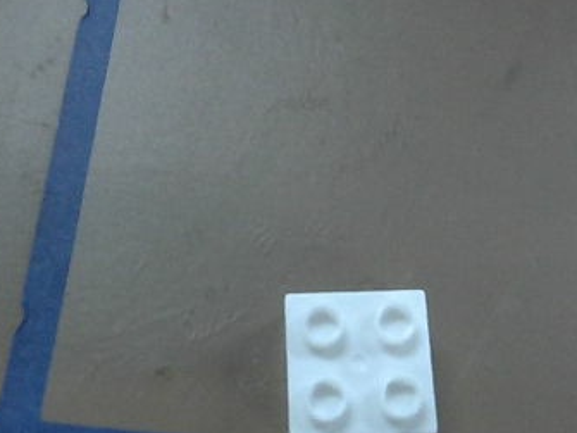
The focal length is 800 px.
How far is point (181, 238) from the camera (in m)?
0.20
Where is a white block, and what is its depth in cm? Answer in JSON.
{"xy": [360, 385], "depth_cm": 17.2}
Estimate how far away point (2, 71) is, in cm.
21.2
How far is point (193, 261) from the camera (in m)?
0.20
